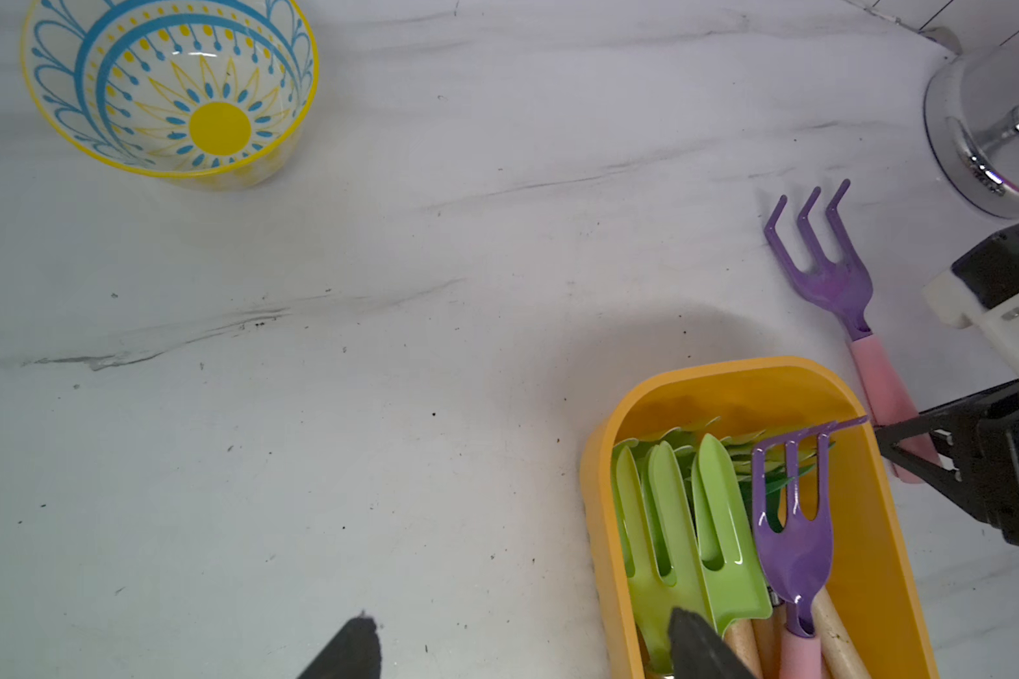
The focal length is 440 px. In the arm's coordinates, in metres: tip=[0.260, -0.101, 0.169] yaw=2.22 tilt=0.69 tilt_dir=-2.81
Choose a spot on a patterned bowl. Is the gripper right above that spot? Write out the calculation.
Patterned bowl: at (174, 84)
Where the gripper would land: (436, 531)
Offset right in the image ≈ -0.155 m
Offset up in the image ≈ 0.238 m
Image right, in the arm's axes = (cos(yaw), sin(yaw)) = (cos(2.22), sin(2.22)) = (-0.605, 0.797)
Image up, in the arm's axes = (-sin(yaw), cos(yaw)) = (-0.797, -0.605)
Move = offset right * image right + offset up * image up = -0.155 * (-0.605, 0.797) + 0.238 * (-0.797, -0.605) = (-0.096, -0.268) m
Target = tip + move = (0.260, -0.101) + (-0.096, -0.268) = (0.164, -0.369) m
Length of the move = sqrt((-0.096)^2 + (-0.268)^2) = 0.285 m
Lined up (within 0.02 m)? 0.285 >= 0.02, so no
